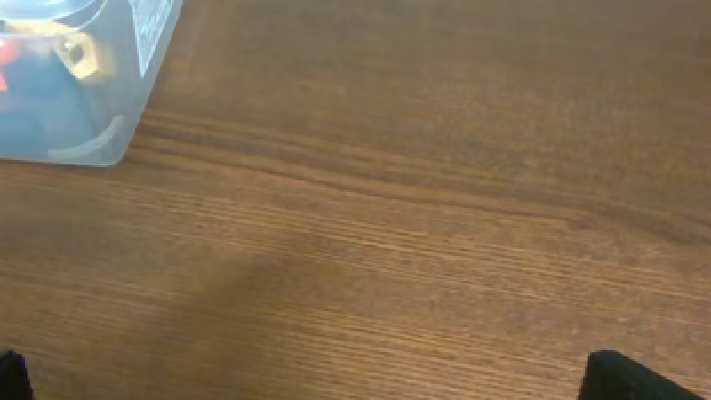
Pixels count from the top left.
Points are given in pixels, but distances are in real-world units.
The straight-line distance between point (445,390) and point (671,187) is 0.159 m.
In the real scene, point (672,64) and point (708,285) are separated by 0.151 m, point to point.
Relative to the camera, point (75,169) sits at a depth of 0.259 m.
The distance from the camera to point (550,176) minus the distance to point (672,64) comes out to -0.064 m.
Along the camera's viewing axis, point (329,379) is 0.217 m out.
